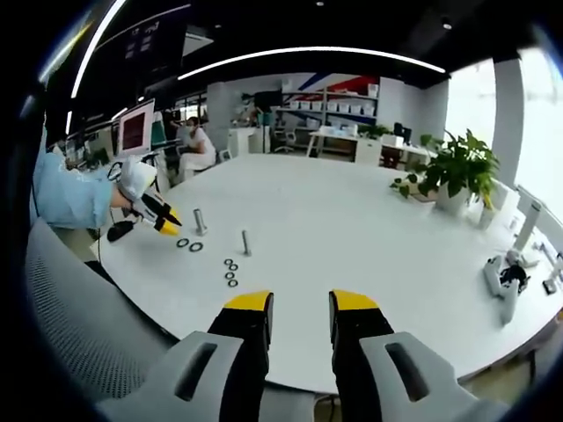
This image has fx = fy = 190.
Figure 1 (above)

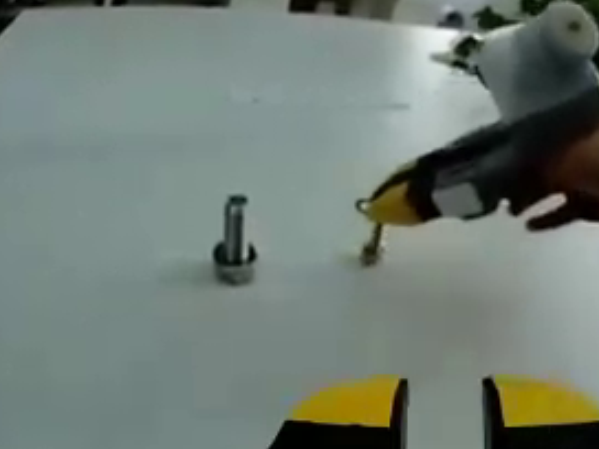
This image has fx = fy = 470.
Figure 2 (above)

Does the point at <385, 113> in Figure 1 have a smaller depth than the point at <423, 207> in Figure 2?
no

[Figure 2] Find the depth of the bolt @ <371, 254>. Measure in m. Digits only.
0.401

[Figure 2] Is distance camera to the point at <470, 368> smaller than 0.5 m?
yes

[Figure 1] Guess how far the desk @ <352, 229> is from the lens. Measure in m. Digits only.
0.475

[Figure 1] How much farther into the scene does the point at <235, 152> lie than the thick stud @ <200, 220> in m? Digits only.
2.991

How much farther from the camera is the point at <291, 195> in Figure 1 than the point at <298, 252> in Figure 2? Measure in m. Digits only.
0.251

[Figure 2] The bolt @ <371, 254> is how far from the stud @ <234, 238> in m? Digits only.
0.124

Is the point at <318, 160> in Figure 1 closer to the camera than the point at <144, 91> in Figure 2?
no

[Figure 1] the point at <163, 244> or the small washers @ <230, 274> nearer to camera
small washers @ <230, 274>

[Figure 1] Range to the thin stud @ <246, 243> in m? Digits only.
0.364

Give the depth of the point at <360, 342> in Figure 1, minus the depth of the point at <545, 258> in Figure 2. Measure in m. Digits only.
-0.373

